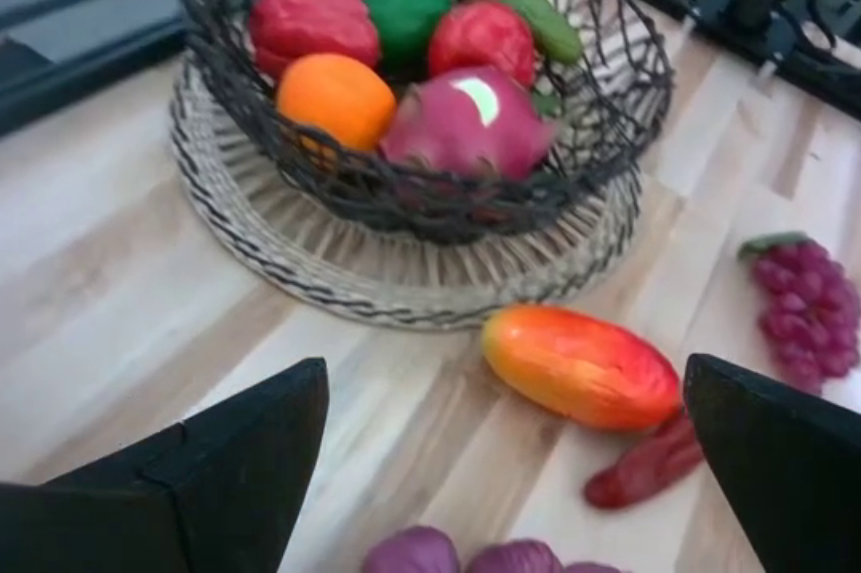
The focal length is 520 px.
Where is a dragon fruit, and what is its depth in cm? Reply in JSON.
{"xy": [471, 132], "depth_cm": 29.3}
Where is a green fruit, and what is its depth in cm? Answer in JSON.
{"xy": [402, 20], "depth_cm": 38.7}
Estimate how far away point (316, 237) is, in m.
0.346
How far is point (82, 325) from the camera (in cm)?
28.3
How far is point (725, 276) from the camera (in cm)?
41.4
